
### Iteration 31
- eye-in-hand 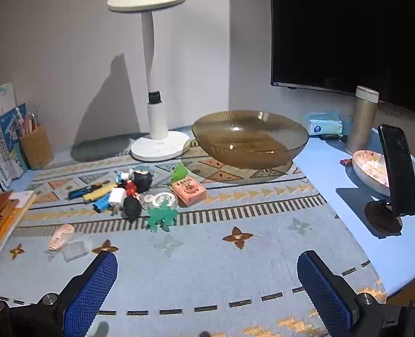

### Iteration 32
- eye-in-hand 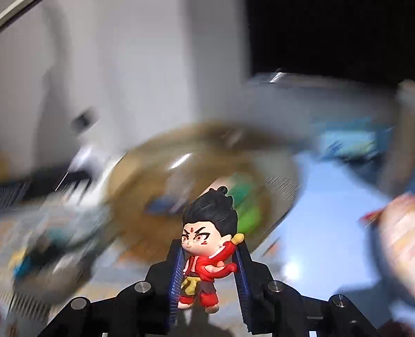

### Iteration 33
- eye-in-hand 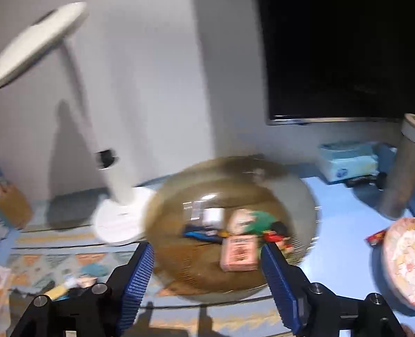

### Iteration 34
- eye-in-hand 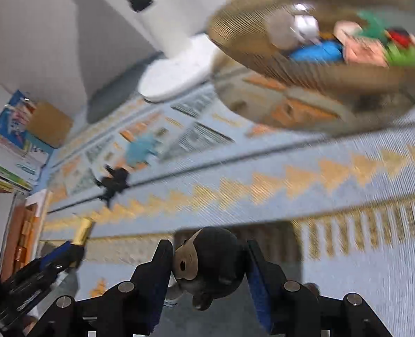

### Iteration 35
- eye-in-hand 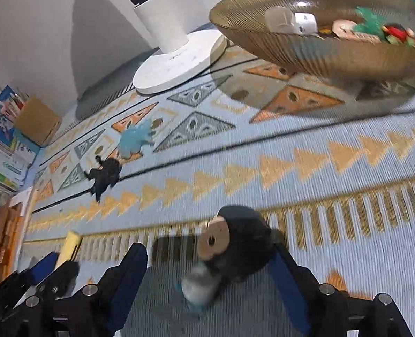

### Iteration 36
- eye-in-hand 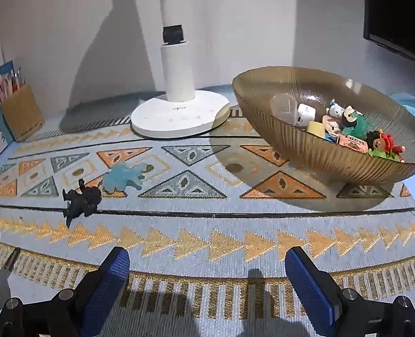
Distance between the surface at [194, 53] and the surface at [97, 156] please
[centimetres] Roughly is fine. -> 26
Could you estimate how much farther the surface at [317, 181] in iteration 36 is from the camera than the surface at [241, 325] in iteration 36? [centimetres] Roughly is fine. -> 10
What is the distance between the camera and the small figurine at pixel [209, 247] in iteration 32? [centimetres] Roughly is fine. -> 11
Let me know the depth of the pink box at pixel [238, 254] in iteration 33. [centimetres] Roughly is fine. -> 30
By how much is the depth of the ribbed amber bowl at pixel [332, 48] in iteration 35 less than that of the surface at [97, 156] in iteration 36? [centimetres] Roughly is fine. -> 18
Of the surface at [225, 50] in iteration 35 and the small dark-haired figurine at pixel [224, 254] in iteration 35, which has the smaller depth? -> small dark-haired figurine at pixel [224, 254] in iteration 35
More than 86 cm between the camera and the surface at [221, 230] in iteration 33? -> no
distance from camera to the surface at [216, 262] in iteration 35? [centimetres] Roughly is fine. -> 10
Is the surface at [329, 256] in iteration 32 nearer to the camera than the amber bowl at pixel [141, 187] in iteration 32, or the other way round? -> surface at [329, 256] in iteration 32
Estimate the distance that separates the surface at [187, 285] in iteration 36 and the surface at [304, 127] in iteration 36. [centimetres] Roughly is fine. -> 25
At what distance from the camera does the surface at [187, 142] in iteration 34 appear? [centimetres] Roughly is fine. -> 22
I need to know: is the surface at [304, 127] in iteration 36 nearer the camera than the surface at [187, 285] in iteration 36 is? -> no
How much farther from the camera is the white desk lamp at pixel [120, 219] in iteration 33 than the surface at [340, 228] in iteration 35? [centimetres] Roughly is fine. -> 30
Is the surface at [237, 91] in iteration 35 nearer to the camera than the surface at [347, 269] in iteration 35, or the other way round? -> surface at [347, 269] in iteration 35
